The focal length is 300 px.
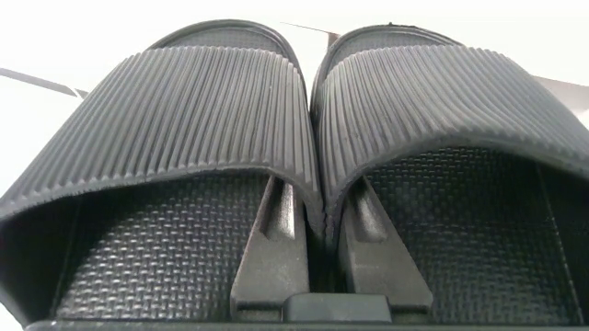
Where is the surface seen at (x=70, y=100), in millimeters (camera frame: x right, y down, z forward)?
(-986, -280, 1338)

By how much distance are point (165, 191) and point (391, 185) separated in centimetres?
7.9

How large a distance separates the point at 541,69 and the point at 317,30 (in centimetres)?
20.7

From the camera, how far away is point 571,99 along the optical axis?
285mm

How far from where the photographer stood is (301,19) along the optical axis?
30.1 cm

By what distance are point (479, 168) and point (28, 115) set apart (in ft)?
5.705

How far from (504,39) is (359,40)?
0.752ft

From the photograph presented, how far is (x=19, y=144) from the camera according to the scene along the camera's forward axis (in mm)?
1273

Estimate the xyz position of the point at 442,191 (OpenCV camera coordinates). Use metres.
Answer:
(0.054, 0.010, 0.109)

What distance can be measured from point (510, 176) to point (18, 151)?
1.684 meters

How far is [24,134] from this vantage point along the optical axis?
1290mm

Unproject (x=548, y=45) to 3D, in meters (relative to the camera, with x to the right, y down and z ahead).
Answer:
(0.237, -0.110, 0.278)

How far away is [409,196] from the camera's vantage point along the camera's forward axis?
10.7 cm

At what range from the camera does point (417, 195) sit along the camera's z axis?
10.8cm

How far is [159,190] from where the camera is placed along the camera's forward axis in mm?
102

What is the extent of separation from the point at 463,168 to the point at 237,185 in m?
0.085

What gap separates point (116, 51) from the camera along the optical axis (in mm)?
967

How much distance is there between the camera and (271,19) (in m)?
0.313
